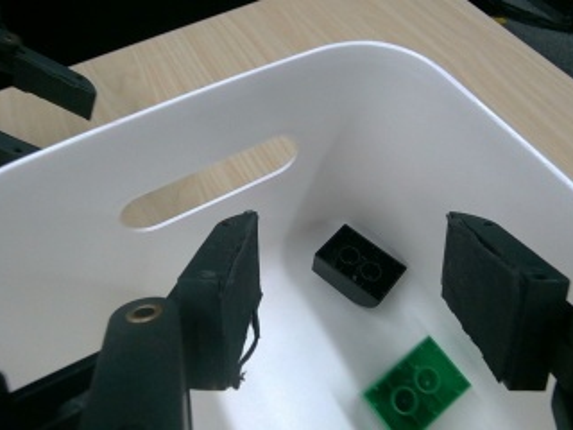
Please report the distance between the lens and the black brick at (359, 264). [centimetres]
Approximately 23.0 cm.
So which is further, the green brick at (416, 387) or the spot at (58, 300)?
The green brick at (416, 387).
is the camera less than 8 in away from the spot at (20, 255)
Yep.
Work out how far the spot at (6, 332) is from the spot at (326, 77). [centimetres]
Approximately 14.5 cm.
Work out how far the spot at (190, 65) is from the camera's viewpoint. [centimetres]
Approximately 37.0 cm.
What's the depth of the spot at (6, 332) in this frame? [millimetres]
Approximately 135 mm.
